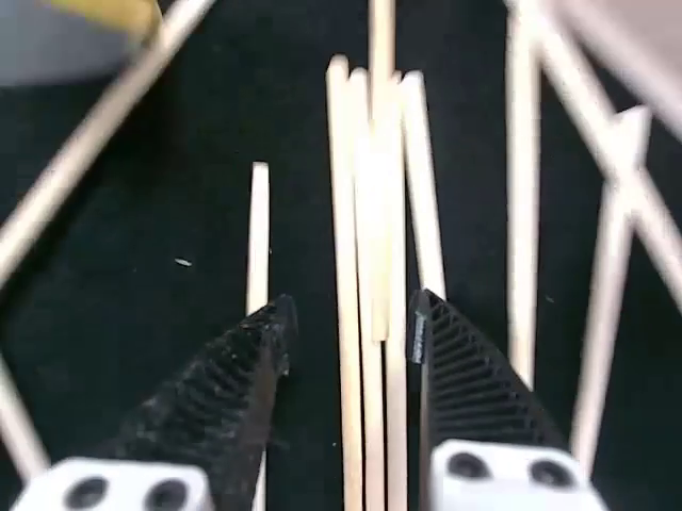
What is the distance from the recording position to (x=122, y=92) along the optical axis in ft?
0.46

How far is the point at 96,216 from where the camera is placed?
14.1 cm

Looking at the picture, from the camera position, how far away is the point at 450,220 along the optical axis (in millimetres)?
146

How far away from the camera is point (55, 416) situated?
0.471 feet

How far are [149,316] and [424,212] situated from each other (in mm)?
87

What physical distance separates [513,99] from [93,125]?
0.404 ft

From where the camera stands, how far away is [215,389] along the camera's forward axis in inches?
3.74

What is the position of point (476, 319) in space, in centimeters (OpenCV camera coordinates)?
(4.3, 2.2, 14.8)

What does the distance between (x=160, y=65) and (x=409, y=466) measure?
5.54 inches

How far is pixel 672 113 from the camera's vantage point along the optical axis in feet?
0.48

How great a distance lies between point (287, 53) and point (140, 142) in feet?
0.16

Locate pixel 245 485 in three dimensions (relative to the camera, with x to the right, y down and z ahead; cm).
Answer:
(-1.6, 4.4, 8.9)

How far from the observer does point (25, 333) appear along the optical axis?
14.2 centimetres

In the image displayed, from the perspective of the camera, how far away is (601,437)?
0.15 m

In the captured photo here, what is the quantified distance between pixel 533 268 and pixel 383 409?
0.06m

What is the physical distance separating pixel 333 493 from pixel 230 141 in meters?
0.11

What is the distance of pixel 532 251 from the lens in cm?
14.7

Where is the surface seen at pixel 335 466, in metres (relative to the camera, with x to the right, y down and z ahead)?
(0.000, 0.067, 0.148)
